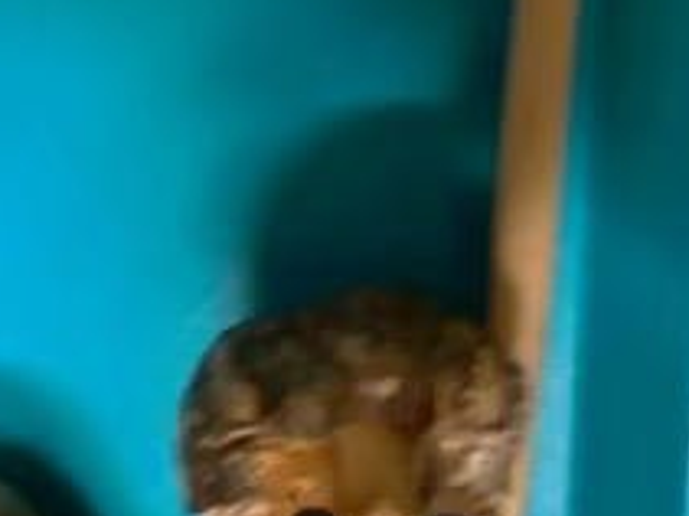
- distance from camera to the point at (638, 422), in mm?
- That's 125 millimetres.
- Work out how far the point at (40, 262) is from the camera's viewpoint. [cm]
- Estimated at 13.4 centimetres.
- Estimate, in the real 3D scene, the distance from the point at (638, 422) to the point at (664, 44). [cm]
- Close to 4.5 centimetres.
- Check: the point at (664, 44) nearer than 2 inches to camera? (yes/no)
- no
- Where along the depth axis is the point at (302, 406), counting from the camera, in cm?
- Around 11.1 centimetres.
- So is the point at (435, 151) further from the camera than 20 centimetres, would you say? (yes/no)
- no
